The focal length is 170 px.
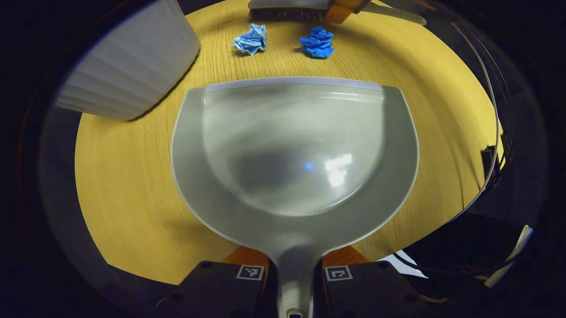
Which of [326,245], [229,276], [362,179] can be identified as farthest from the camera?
[362,179]

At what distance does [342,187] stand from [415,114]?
0.135 m

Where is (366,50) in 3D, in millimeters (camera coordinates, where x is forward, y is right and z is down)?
(156, 103, -163)

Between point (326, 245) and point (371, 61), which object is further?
point (371, 61)

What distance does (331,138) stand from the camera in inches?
5.31

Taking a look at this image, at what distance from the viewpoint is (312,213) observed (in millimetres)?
125

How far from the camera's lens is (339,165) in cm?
13.2

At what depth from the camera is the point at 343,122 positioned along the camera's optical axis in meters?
0.136

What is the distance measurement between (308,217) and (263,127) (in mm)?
90

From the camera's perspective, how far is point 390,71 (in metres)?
0.152

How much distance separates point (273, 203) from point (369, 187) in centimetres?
8.0

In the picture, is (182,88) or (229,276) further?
(182,88)

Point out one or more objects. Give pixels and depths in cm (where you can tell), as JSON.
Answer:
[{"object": "darker blue paper ball", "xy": [317, 41]}, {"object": "ribbed white garbage bin", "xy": [130, 67]}, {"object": "dustpan", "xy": [295, 146], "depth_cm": 13.5}, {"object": "pale blue paper ball", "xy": [251, 39]}, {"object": "wooden desktop", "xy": [126, 189]}, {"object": "broom", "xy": [295, 7]}]

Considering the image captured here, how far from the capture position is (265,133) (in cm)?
13.8

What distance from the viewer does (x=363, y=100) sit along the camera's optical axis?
13.6 centimetres

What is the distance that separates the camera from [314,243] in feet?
0.321

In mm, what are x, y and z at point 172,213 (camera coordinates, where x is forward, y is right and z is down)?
(139, -116, 61)

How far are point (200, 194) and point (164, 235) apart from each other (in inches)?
3.80
